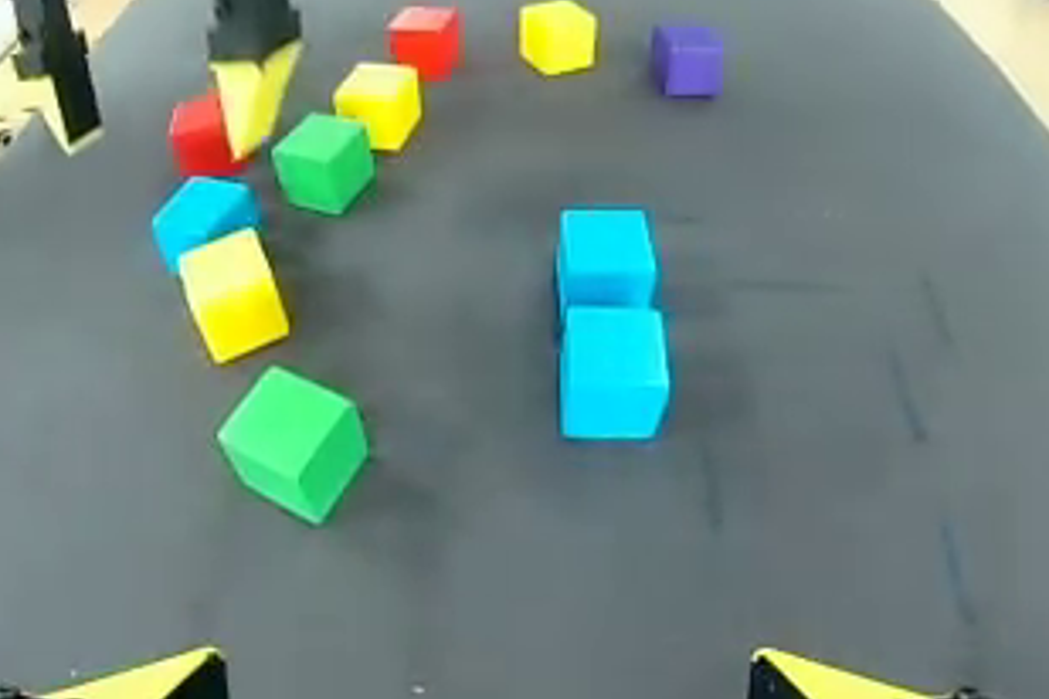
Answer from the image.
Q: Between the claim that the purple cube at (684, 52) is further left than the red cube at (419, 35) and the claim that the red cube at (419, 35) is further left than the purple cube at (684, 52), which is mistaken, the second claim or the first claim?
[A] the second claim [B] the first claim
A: B
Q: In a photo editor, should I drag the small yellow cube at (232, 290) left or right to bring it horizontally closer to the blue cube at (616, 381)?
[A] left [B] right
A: B
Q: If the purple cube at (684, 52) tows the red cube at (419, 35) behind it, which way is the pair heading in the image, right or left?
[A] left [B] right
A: B
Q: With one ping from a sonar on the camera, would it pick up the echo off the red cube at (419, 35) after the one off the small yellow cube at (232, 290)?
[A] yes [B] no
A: A
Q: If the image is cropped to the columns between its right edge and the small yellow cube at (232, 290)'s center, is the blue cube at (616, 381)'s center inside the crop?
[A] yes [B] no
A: A
